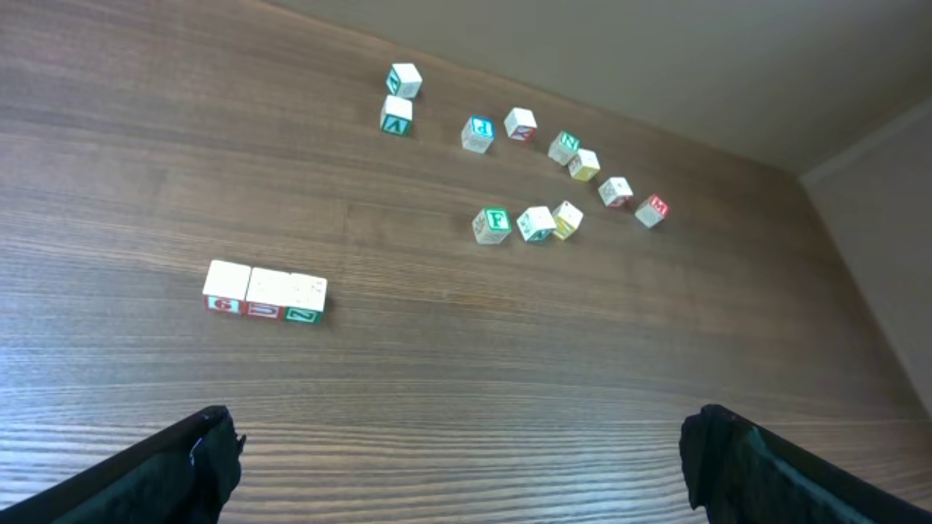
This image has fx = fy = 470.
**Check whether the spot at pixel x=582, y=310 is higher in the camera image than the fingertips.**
yes

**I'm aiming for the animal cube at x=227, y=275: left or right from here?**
left

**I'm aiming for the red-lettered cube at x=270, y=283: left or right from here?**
left

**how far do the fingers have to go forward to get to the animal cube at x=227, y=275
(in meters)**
approx. 0.257 m

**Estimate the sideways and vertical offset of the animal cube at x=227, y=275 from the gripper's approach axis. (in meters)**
left by 0.188 m / down by 0.099 m

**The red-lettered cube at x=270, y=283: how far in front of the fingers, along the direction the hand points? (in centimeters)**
approx. 26.4 cm

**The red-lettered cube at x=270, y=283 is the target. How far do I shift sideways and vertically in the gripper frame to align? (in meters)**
left by 0.160 m / down by 0.110 m

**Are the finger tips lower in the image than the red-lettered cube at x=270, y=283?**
yes

